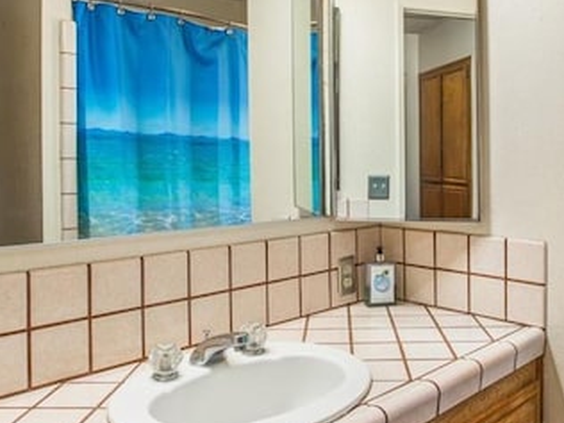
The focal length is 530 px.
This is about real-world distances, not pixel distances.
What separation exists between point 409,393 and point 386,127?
81 centimetres

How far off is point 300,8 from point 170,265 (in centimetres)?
79

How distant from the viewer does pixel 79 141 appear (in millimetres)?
1134

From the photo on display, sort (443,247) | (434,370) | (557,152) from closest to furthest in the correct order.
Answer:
(434,370) → (557,152) → (443,247)

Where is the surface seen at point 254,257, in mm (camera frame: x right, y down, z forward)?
(-61, 112, 1350)

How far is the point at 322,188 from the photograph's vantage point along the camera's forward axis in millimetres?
1543

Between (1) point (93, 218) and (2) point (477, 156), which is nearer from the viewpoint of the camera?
(1) point (93, 218)

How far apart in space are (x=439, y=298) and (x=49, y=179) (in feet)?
3.38

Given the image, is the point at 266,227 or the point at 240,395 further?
the point at 266,227

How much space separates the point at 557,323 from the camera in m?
1.24

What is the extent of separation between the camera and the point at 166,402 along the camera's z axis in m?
1.02

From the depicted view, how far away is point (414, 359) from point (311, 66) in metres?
0.85

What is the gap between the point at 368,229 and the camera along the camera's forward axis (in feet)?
5.32

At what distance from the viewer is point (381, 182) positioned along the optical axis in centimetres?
152

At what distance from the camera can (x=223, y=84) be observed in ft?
4.25

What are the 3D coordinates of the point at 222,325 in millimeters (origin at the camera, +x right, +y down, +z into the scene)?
(-131, 265, 1297)

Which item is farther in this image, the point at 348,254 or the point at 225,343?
the point at 348,254

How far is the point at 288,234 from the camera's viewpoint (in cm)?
144

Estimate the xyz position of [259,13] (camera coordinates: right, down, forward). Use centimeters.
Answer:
(-5, -52, 137)

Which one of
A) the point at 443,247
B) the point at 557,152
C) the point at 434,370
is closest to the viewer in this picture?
the point at 434,370

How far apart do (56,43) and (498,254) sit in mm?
1134

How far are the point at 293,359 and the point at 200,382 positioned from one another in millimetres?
200

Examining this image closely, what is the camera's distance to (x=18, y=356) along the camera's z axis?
3.41 feet
